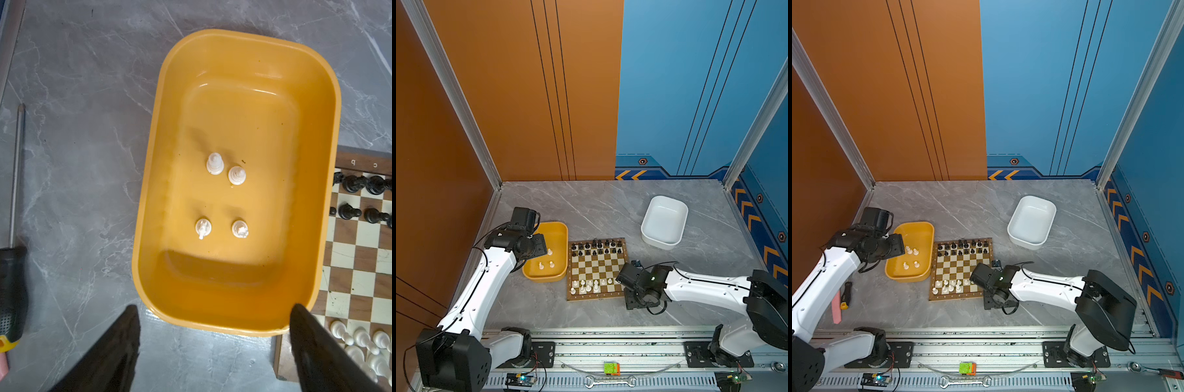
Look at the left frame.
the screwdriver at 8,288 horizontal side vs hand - Left
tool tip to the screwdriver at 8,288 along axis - 103 millimeters
